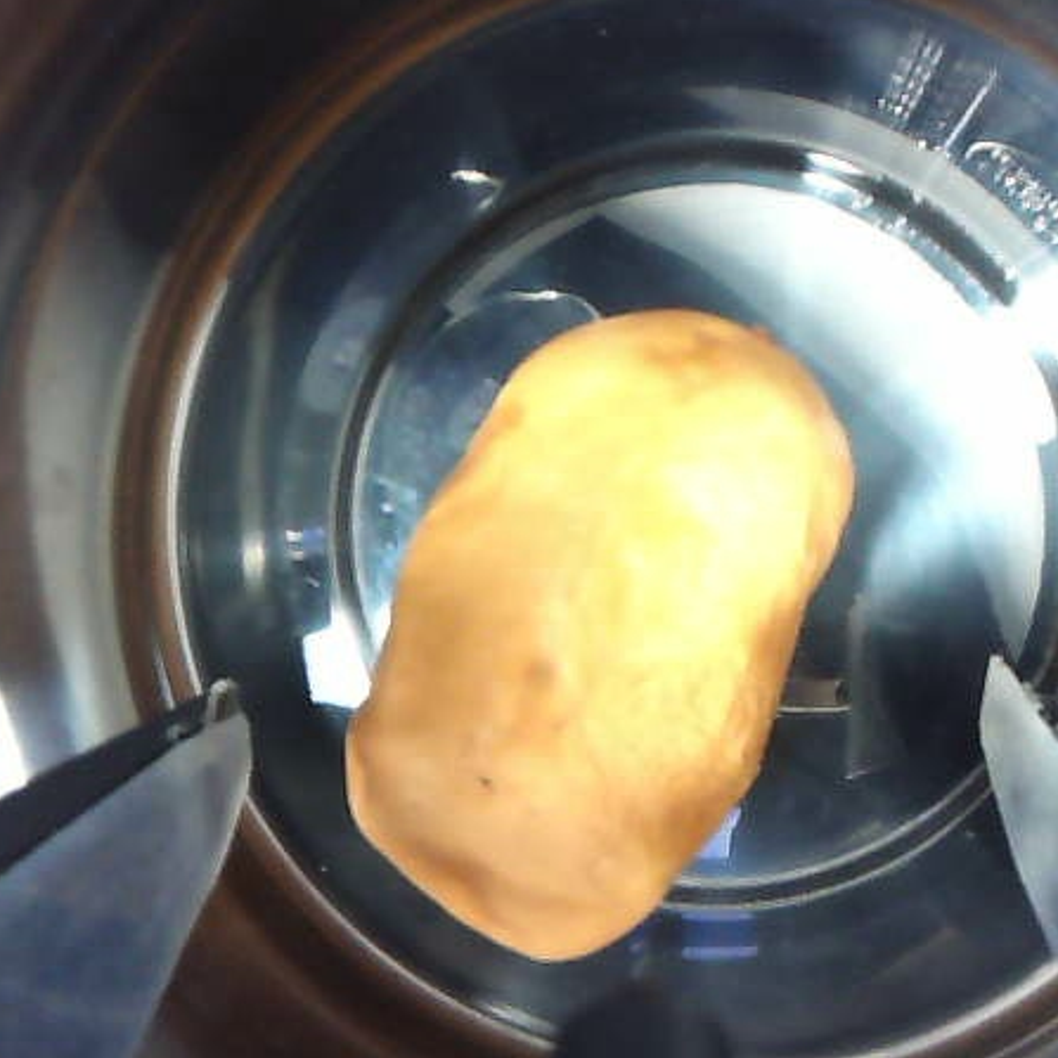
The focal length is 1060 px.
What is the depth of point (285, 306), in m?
0.19
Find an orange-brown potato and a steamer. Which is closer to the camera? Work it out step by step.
Orange-brown potato: at (609, 628), depth ~ 12.4 cm
Steamer: at (62, 417), depth ~ 16.3 cm
Comparison: 12.4 < 16.3
Answer: orange-brown potato
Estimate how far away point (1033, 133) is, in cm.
17.6
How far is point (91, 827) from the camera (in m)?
0.09
